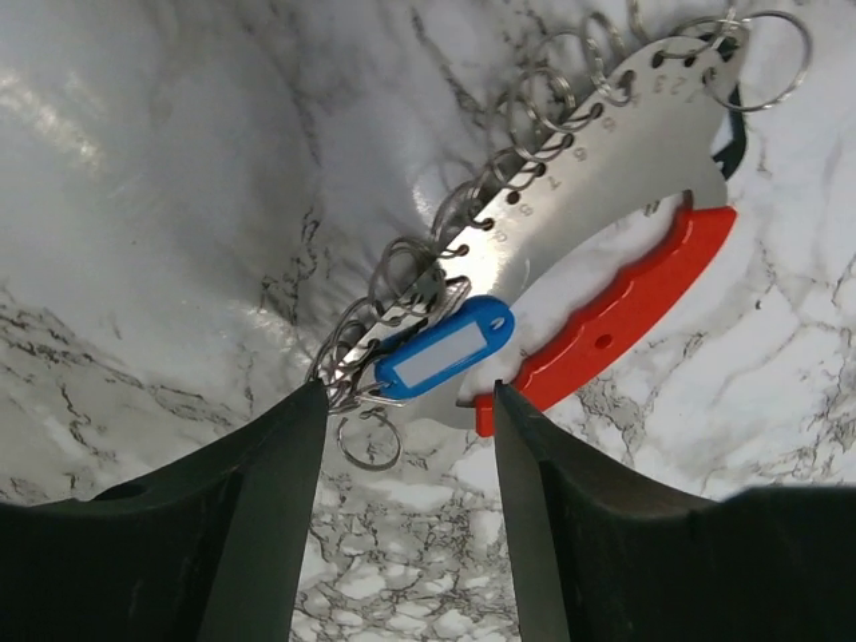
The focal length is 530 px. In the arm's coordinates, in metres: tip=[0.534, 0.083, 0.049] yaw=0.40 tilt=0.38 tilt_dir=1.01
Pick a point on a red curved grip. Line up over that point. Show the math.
Red curved grip: at (605, 328)
Spot straight below the gripper: (393, 355)
Error right in the picture ≈ 0.076 m
Error up in the picture ≈ -0.007 m (as if seen from straight overhead; perspective puts the point's pixel above the landing spot)
Picture right, in the arm's axes = (cos(yaw), sin(yaw)) = (cos(0.40), sin(0.40)) = (0.921, 0.389)
Picture up, in the arm's axes = (-sin(yaw), cos(yaw)) = (-0.389, 0.921)
Move = error right * picture right + error up * picture up = 0.076 * (0.921, 0.389) + (-0.007) * (-0.389, 0.921) = (0.073, 0.023) m
Target = tip + move = (0.534, 0.083) + (0.073, 0.023) = (0.607, 0.106) m
Distance to move = sqrt(0.073^2 + 0.023^2) = 0.077 m
Lined up already (within 0.02 m)? 0.077 >= 0.02, so no
